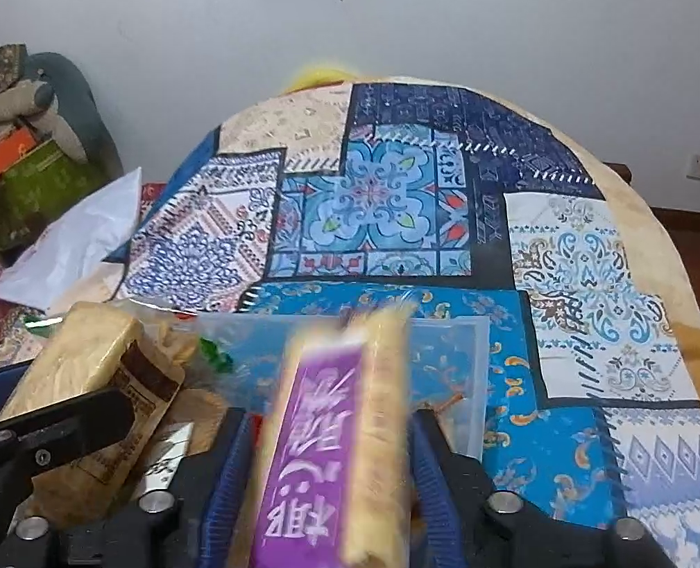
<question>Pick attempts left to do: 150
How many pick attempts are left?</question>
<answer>150 pick attempts</answer>
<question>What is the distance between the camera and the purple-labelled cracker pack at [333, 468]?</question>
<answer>9.3 cm</answer>
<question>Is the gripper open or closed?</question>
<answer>Closed around a pack</answer>
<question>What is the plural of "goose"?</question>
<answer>Geese</answer>
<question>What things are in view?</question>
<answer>Snack packs, clear plastic box, patchwork cloth, gripper</answer>
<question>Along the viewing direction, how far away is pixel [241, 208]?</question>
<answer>43.6 cm</answer>
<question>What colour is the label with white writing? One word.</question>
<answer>Purple</answer>
